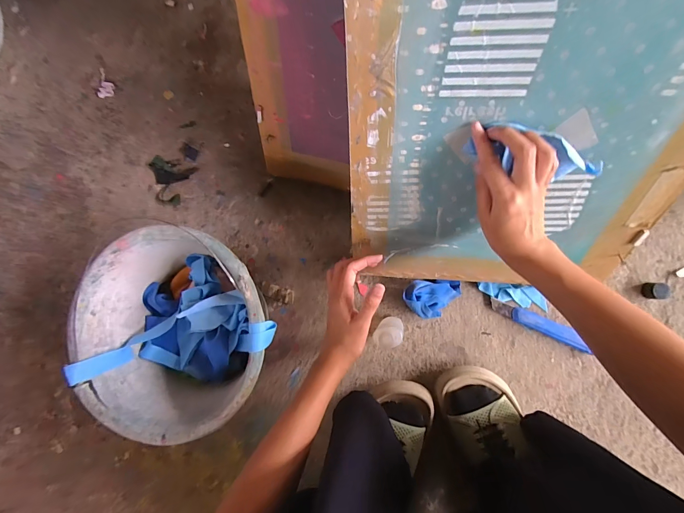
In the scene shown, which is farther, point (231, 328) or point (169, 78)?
point (169, 78)

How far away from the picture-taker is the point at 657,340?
0.262m

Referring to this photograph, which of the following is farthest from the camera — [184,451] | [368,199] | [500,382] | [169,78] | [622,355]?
[169,78]

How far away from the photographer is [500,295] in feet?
1.638

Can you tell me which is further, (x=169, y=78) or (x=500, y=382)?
(x=169, y=78)

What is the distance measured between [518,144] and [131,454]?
70.6 centimetres

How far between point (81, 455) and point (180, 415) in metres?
0.292

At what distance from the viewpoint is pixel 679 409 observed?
0.250 meters

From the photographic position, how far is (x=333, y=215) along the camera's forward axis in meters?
0.561

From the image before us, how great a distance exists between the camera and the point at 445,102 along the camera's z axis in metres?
0.315

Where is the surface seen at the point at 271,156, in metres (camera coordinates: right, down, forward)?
(-0.112, -0.158, 0.516)

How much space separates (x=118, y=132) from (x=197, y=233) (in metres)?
0.384

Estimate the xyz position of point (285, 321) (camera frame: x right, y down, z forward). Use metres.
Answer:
(-0.093, 0.107, 0.537)

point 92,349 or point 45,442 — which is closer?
point 92,349

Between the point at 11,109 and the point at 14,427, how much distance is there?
60.4 centimetres

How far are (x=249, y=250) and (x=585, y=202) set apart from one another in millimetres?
471

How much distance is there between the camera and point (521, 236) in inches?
13.10

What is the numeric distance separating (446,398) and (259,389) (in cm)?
29.0

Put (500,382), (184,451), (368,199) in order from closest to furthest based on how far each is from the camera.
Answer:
(368,199), (500,382), (184,451)

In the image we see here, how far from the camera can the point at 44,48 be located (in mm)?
661

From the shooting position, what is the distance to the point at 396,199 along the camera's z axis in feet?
1.316

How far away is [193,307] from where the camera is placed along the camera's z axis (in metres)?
0.425

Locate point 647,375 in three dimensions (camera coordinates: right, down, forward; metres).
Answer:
(0.249, 0.098, 0.267)
